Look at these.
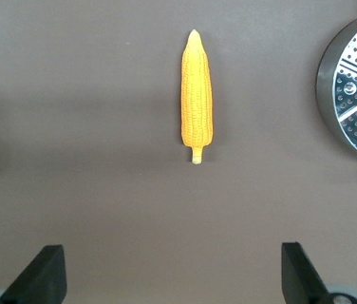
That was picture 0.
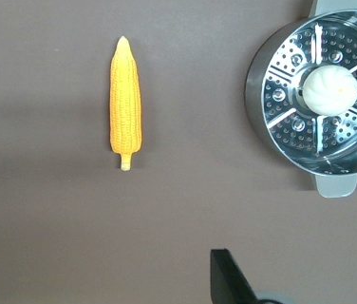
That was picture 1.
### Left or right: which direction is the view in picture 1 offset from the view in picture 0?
right

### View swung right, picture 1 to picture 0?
no

